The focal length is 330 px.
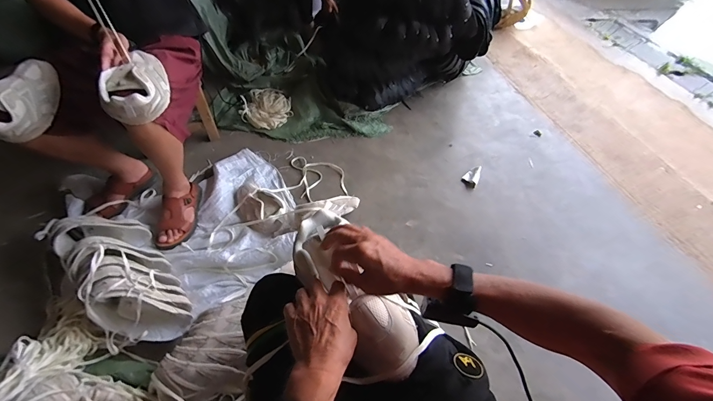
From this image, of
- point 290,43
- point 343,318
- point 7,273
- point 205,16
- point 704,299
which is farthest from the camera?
point 290,43

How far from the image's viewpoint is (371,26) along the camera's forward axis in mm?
1435

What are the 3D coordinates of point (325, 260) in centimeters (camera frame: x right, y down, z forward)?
(-4.7, 9.1, 49.6)

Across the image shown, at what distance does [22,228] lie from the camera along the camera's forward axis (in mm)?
1340

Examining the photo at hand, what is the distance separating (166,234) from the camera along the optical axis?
3.971 feet

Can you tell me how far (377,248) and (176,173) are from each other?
1050mm

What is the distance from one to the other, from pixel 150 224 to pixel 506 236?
1427 millimetres

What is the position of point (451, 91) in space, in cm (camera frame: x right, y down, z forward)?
(59.0, -67.7, 201.9)

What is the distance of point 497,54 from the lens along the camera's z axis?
2.331m

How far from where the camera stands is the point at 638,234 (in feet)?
4.395

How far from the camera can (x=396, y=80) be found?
170.0 cm

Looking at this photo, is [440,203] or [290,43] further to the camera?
[290,43]

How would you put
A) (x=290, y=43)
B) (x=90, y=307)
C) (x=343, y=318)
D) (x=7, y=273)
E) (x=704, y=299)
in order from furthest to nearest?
(x=290, y=43) → (x=7, y=273) → (x=704, y=299) → (x=90, y=307) → (x=343, y=318)

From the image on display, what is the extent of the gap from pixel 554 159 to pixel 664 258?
59.7 cm

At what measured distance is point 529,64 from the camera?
91.72 inches

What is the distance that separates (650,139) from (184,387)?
7.929 ft

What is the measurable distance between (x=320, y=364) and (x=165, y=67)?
1007mm

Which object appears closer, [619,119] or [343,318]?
[343,318]

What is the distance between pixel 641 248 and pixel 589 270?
274 millimetres

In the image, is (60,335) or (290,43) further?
(290,43)

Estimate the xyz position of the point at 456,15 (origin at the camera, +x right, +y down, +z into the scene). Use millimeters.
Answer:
(442, -816, 1438)

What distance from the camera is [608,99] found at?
2064 mm

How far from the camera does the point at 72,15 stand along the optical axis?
925 mm
